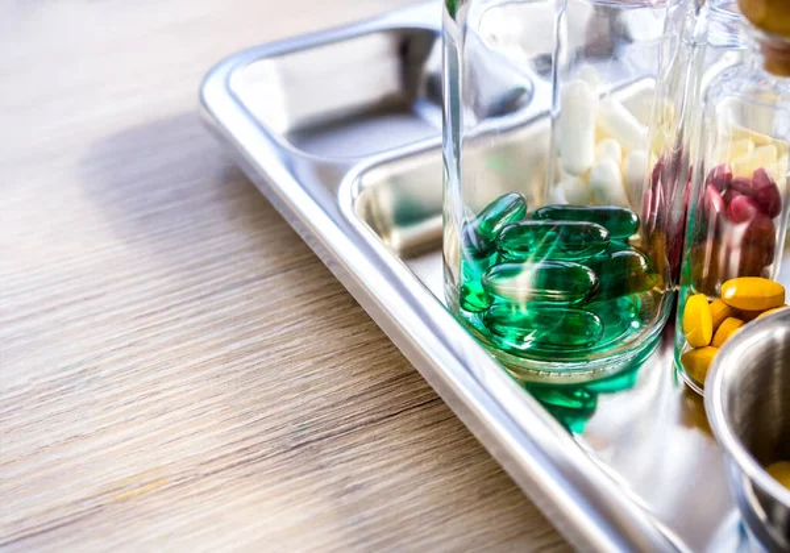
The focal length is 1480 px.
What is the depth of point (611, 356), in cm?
32.5
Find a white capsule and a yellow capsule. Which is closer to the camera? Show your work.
White capsule: at (577, 127), depth ≈ 35.1 cm
Yellow capsule: at (752, 294), depth ≈ 31.3 cm
Compare the depths: 31.3 < 35.1
Closer: yellow capsule
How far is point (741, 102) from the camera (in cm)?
30.8
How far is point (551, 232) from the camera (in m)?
0.332
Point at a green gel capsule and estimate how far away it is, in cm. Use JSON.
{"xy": [543, 325], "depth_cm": 32.5}
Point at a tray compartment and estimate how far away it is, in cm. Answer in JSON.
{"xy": [349, 91], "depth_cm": 46.0}
